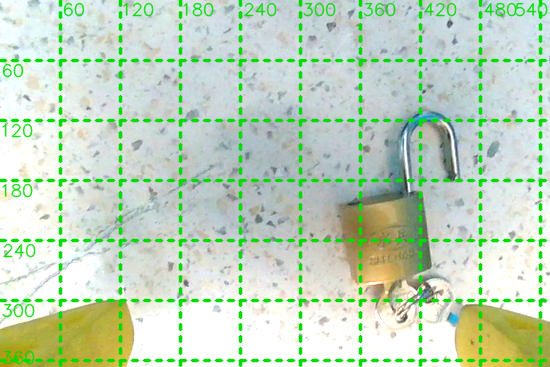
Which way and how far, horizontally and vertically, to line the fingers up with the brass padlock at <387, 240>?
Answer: Right by 2.7 centimeters and up by 0.9 centimeters.
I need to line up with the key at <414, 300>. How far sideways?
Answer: Right by 4.0 centimeters.
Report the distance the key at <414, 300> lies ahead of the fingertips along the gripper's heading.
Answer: 2.7 centimeters.
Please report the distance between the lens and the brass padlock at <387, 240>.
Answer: 11.0 centimeters.
